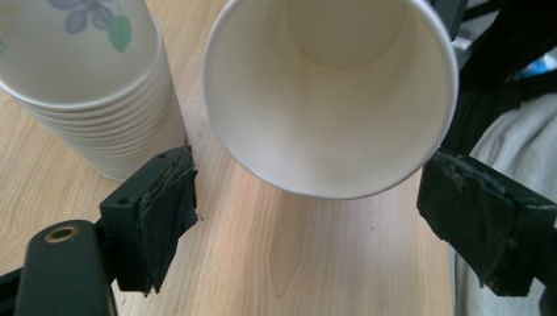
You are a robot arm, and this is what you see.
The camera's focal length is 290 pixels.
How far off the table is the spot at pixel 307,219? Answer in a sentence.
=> It's 0.0 cm up.
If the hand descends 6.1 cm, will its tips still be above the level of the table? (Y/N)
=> Y
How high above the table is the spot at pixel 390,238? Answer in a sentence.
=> It's 0.0 cm up.
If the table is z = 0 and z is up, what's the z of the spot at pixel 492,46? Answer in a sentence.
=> Its height is 3.2 cm.
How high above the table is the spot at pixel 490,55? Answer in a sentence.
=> It's 2.4 cm up.
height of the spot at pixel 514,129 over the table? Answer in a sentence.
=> It's 3.2 cm up.
